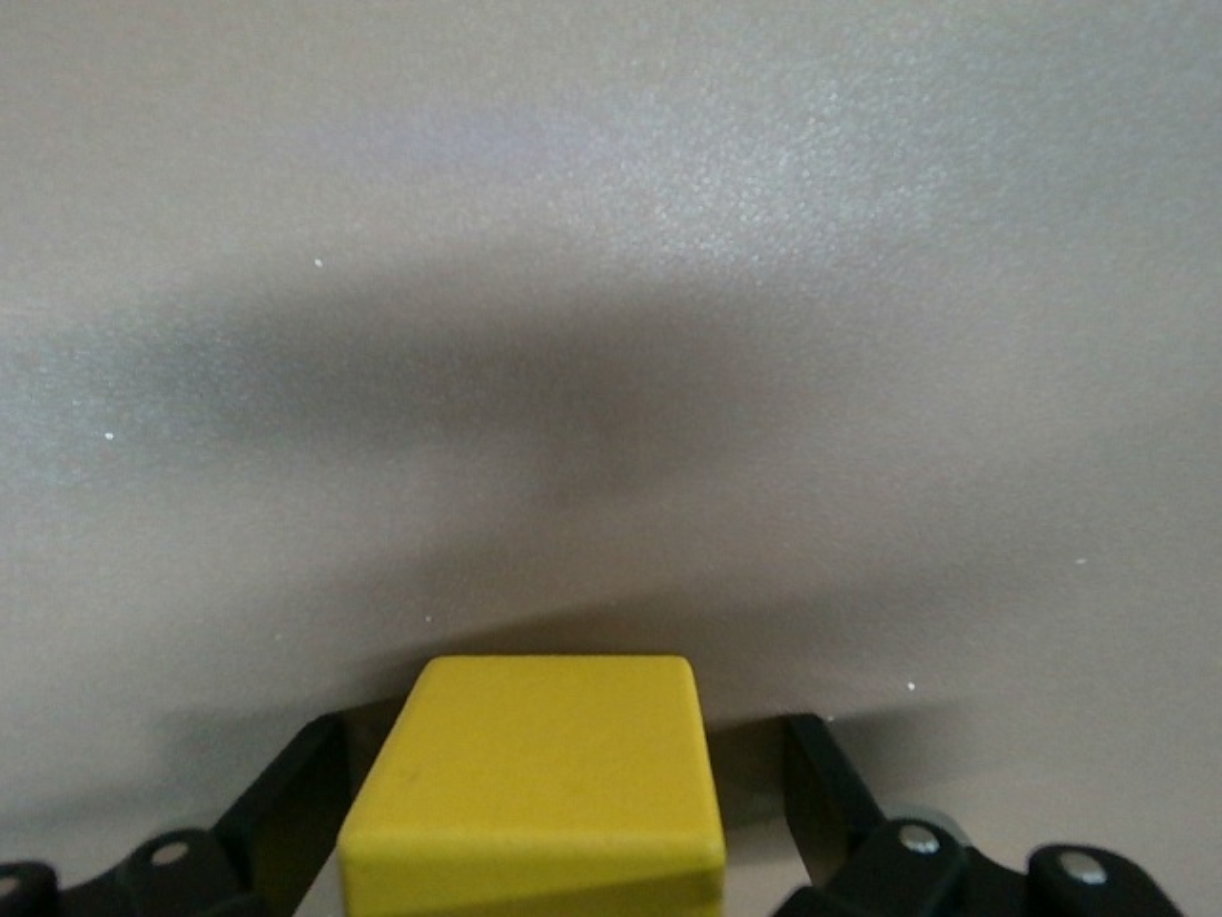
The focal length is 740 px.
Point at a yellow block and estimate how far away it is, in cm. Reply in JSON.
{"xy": [541, 784], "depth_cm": 10.7}
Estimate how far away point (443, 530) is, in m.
0.135
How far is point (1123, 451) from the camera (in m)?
0.131
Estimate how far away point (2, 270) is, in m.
0.125
